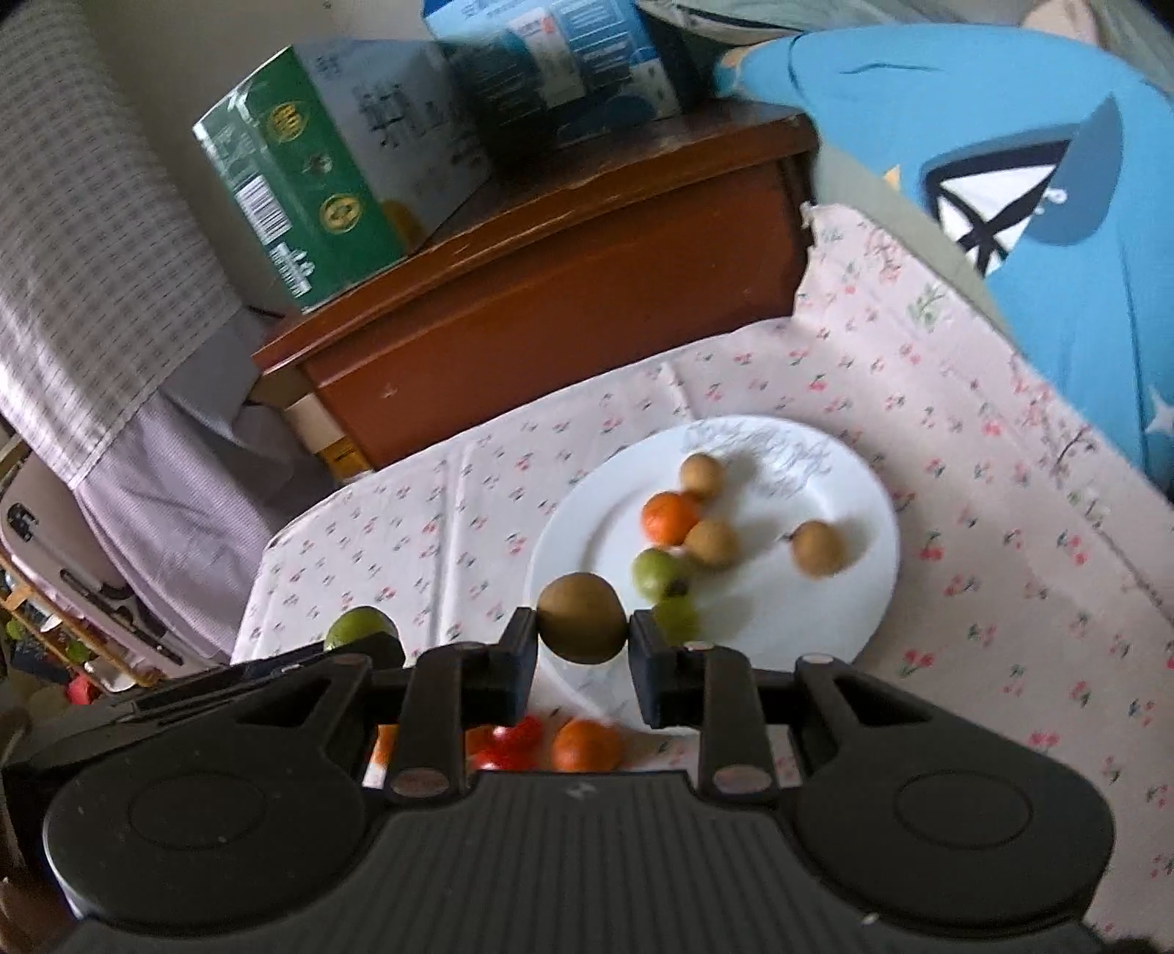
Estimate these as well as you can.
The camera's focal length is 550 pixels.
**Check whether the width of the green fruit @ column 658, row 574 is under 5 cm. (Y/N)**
Y

